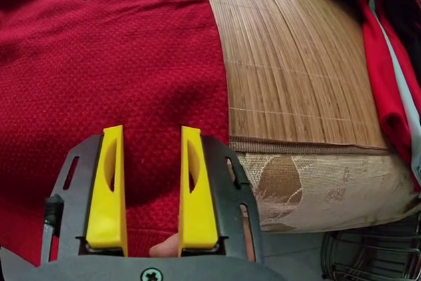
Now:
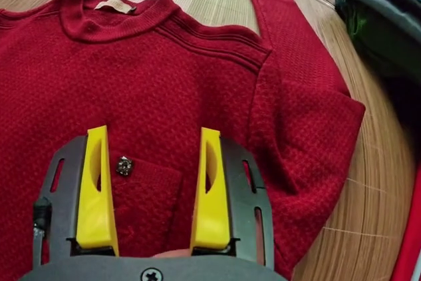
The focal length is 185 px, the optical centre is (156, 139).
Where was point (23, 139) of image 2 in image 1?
out of view
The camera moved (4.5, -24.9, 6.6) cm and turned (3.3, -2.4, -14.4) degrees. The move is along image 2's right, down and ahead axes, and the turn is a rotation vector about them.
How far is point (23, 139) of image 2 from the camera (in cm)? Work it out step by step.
In image 1: out of view, so can't triangulate
Depth ≈ 17.0 cm
